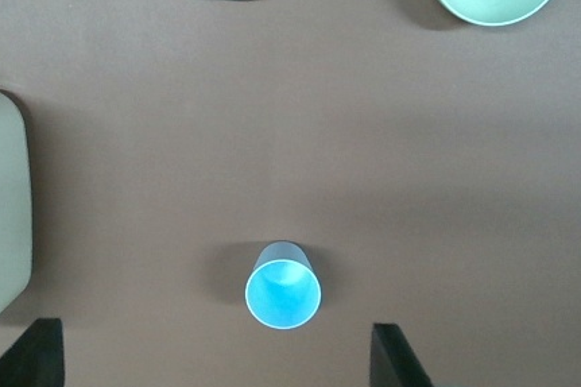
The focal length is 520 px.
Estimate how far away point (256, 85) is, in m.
0.581
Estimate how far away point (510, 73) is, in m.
0.571
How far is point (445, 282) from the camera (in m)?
0.618
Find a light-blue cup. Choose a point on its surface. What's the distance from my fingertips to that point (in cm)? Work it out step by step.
Where the fingertips would meet: pixel (218, 351), depth ~ 16.4 cm
Light-blue cup: pixel (283, 290), depth ~ 59.2 cm
Ahead = object depth - fingertip depth = 59.2 - 16.4 = 42.8 cm
Right of the fingertips ~ 4.8 cm
Down from the fingertips ~ 9.2 cm
Distance = sqrt(ahead**2 + right**2 + down**2) = sqrt(42.8**2 + 4.8**2 + 9.2**2) = 44.0 cm
